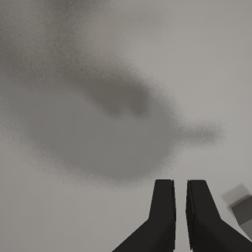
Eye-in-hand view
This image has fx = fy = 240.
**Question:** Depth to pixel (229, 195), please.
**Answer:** Depth: 19.0 cm.

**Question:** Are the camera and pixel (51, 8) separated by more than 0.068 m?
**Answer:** yes

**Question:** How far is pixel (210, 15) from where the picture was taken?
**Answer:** It's about 14.3 cm away.

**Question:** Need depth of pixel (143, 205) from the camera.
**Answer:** 20.1 cm or so.

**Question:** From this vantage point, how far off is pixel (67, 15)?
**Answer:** Around 15.4 cm.

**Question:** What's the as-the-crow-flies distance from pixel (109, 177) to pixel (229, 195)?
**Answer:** My estimate is 9.9 cm.

